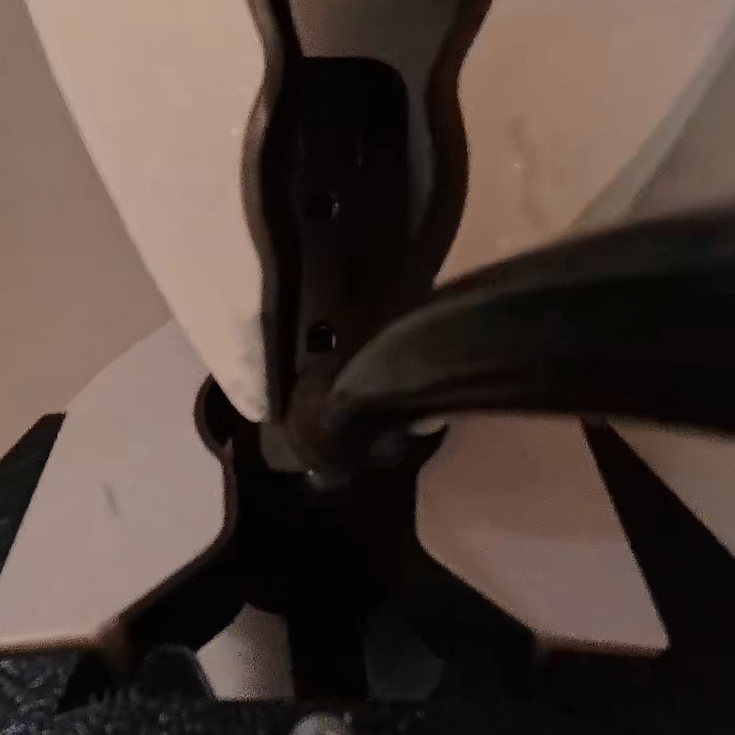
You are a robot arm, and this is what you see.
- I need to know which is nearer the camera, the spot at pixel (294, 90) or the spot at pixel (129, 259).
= spot at pixel (294, 90)
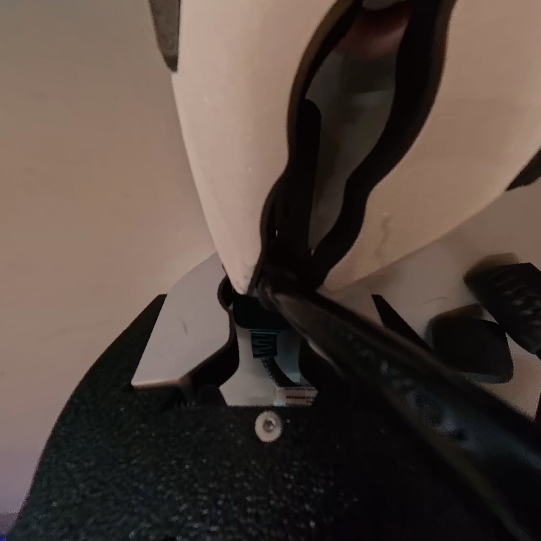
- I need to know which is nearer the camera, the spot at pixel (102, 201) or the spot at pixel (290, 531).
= spot at pixel (290, 531)
